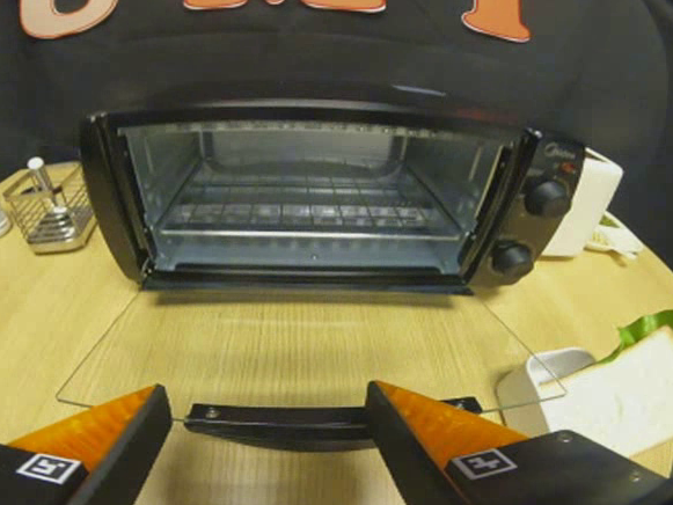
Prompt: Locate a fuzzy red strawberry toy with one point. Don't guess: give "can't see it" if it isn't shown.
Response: can't see it

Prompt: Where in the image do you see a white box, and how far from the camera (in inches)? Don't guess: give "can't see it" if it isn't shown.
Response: (589, 203), 13.8 inches

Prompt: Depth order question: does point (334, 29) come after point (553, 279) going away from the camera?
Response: yes

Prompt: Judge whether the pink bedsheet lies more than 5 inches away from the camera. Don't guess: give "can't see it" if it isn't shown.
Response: can't see it

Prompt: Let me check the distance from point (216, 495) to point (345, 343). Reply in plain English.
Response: Straight-line distance, point (216, 495) to point (345, 343): 6.5 inches.

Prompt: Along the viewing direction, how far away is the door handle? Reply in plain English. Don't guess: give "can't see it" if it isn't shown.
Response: The camera sees the door handle at a depth of 7.1 inches.

